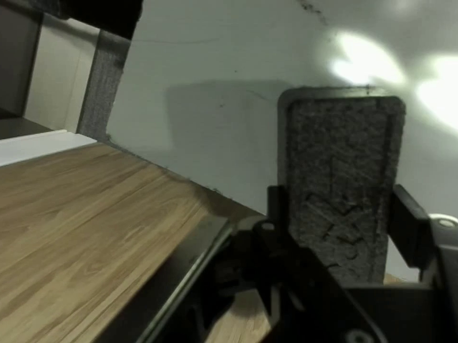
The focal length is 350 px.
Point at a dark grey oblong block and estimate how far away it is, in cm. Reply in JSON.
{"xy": [341, 124], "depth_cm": 14.6}
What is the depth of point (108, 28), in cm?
27.0
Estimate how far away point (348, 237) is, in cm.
16.3
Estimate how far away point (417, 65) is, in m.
0.198
